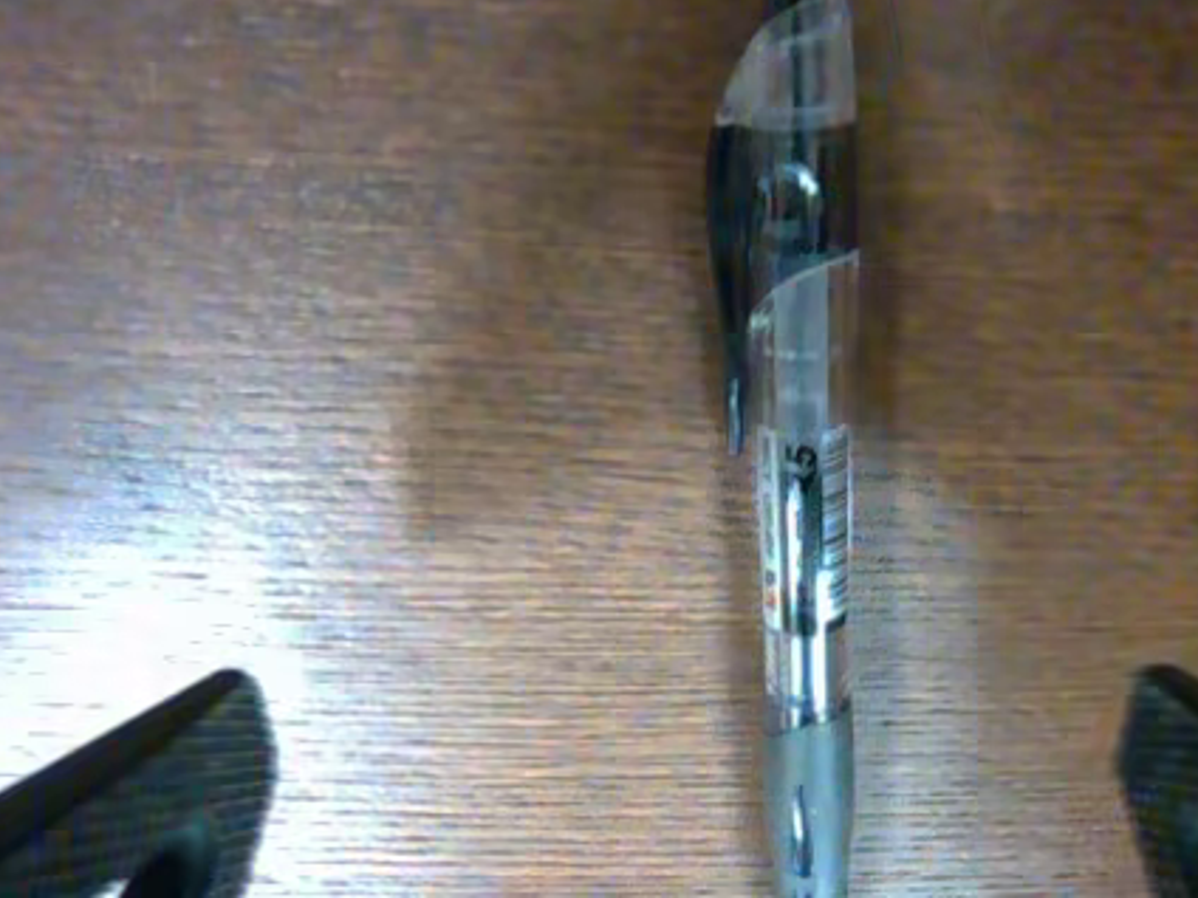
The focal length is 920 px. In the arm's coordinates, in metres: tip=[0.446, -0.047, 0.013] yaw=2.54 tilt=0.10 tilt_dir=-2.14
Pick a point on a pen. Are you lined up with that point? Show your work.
Pen: pixel (784, 125)
Spot straight below the gripper: (702, 589)
Error right in the picture: about 0.007 m
Error up in the picture: about 0.058 m
Picture right, in the arm's axes = (cos(yaw), sin(yaw)) = (cos(2.54), sin(2.54)) = (-0.824, 0.566)
Picture up, in the arm's axes = (-sin(yaw), cos(yaw)) = (-0.566, -0.824)
Move = error right * picture right + error up * picture up = 0.007 * (-0.824, 0.566) + 0.058 * (-0.566, -0.824) = (-0.039, -0.044) m
New position = tip + move = (0.446, -0.047) + (-0.039, -0.044) = (0.407, -0.091) m
Length of the move = sqrt((-0.039)^2 + (-0.044)^2) = 0.059 m
Lined up (within 0.02 m)? 0.059 >= 0.02, so no
